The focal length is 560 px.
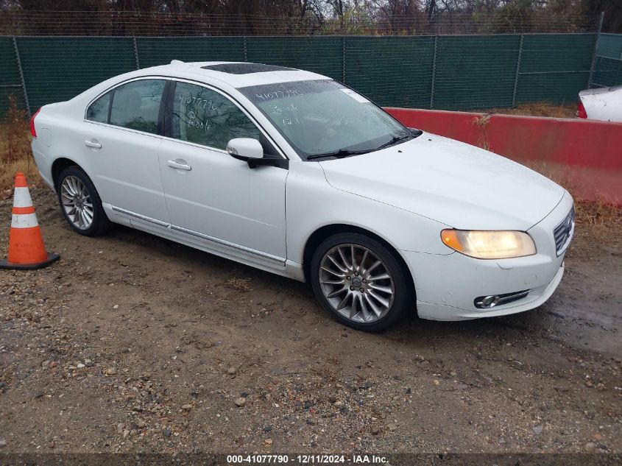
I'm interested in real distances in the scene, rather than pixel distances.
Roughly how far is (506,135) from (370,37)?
27.1ft

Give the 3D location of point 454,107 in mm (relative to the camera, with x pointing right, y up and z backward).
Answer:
(3813, 3344, -14969)

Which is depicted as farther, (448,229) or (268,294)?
(268,294)

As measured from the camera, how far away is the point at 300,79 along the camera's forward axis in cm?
481

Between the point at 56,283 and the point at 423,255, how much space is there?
120 inches

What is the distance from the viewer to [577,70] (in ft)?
51.2

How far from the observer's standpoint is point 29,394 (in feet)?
10.7

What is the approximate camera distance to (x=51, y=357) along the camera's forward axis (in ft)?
11.8

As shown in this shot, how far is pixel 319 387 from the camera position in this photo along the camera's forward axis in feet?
10.9

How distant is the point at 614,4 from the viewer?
72.7 ft

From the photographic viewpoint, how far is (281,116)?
421 centimetres

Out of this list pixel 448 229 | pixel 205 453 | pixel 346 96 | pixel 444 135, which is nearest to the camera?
pixel 205 453

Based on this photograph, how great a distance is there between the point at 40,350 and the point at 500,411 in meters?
2.87

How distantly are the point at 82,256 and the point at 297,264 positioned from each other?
2.29 metres

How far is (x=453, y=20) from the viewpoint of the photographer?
20016 millimetres

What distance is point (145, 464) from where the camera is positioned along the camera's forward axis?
2.74 metres

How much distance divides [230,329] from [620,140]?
4.62 m

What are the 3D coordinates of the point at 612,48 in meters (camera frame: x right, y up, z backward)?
(8.19, 5.00, -15.32)

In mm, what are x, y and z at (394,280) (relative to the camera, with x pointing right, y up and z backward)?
(536, -303, -3629)

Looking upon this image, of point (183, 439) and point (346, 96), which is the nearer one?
point (183, 439)

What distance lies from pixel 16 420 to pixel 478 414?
250cm

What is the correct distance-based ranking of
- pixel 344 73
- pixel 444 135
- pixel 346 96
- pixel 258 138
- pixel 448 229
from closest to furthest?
1. pixel 448 229
2. pixel 258 138
3. pixel 346 96
4. pixel 444 135
5. pixel 344 73

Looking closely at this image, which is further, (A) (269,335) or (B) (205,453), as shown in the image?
(A) (269,335)
